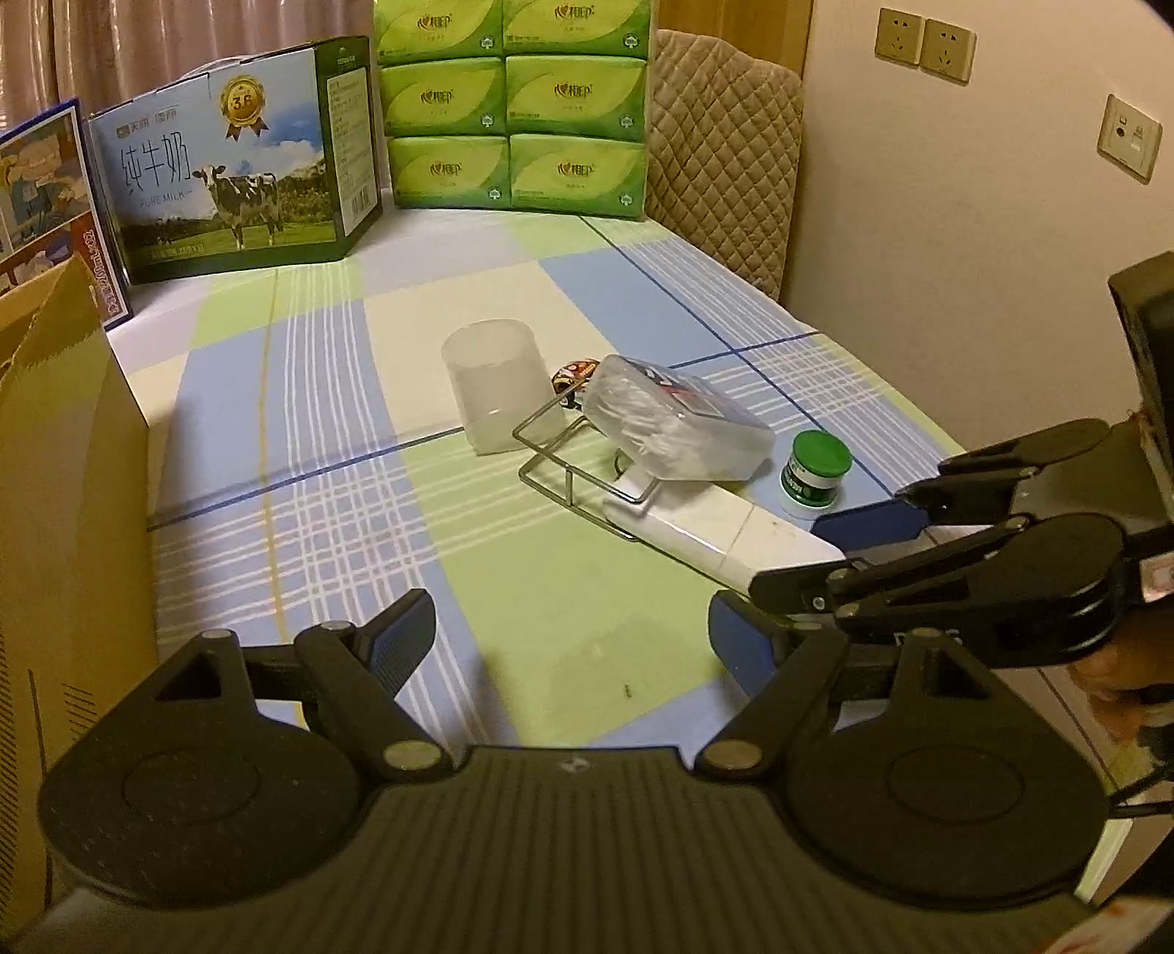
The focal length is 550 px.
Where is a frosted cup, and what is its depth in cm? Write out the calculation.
Position in the image: (499, 382)
Endpoints: (455, 399), (546, 371)
Apparent size = √((546 − 455)² + (399 − 371)²) = 95 px
Real size ≈ 5.3 cm
Depth = focal length × real size ÷ apparent size = 550 × 5.3 ÷ 95 = 30.7 cm
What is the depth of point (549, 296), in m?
0.393
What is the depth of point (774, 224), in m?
0.790
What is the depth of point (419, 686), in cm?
18.8
